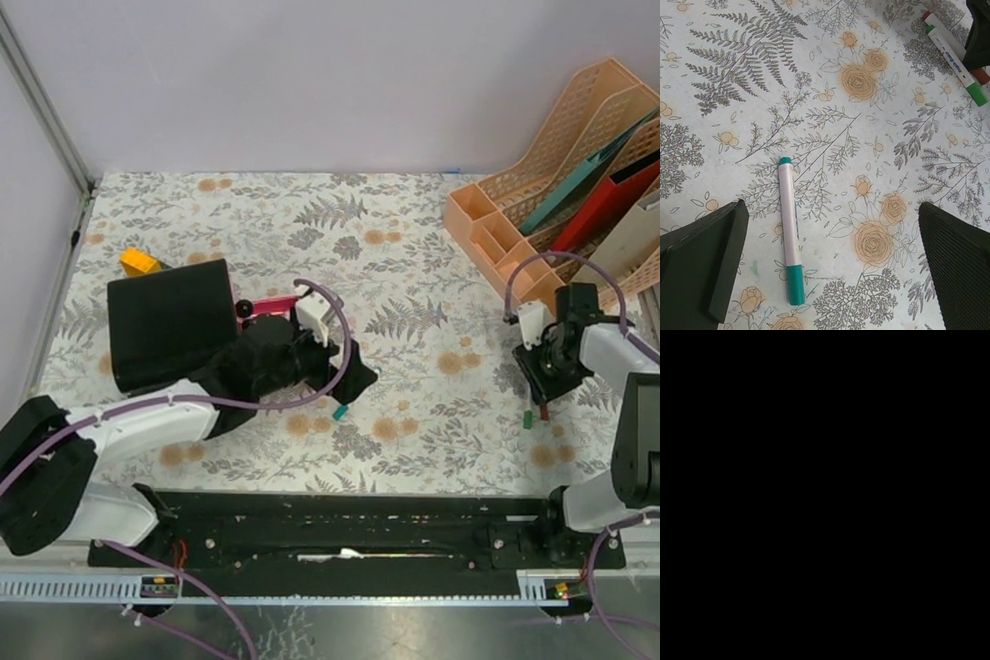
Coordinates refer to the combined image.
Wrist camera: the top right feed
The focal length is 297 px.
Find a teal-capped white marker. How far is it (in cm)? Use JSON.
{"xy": [787, 228], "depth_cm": 24.6}
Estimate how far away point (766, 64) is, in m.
0.295
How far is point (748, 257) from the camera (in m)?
0.238
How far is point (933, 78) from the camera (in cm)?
36.6
